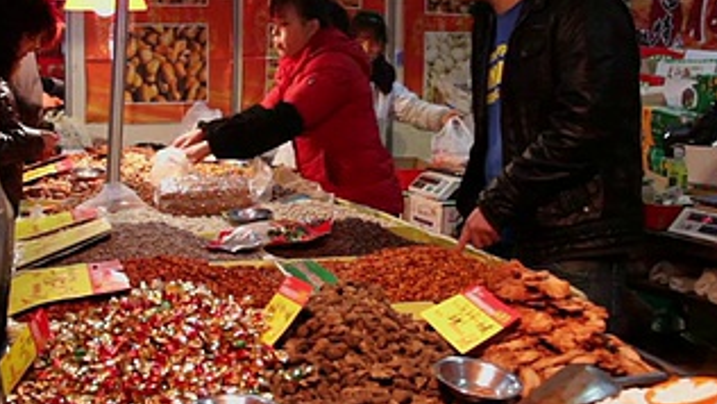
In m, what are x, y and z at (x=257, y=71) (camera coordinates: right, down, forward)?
(-0.76, -0.98, 6.61)

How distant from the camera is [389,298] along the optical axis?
2.27 m

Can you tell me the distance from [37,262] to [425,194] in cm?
342

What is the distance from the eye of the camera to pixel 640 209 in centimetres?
272

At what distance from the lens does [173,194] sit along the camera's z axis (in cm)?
349

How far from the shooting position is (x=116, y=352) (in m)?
1.79

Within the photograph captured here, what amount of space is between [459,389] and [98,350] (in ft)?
2.39

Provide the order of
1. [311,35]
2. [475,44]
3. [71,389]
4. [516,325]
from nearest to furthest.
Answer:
[71,389], [516,325], [475,44], [311,35]

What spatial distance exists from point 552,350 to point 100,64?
5.28 m

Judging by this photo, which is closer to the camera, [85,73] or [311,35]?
[311,35]

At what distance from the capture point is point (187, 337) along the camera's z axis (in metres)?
1.88

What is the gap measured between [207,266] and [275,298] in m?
0.43

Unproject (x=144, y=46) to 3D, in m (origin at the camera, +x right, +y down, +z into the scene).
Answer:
(-1.55, -1.12, 6.30)

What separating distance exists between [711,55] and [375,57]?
209cm

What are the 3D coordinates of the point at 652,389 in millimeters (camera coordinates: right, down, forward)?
(526, 337, 1667)

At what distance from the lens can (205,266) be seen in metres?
2.43

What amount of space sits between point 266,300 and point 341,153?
1991 mm

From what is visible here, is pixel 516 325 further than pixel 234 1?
No

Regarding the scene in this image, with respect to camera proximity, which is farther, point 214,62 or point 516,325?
point 214,62

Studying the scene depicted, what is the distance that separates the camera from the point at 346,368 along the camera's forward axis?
1.77 meters

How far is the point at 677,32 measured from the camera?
19.1 ft

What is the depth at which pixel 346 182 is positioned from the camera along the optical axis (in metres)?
4.15

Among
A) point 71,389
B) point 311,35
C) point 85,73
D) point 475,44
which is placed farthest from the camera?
point 85,73
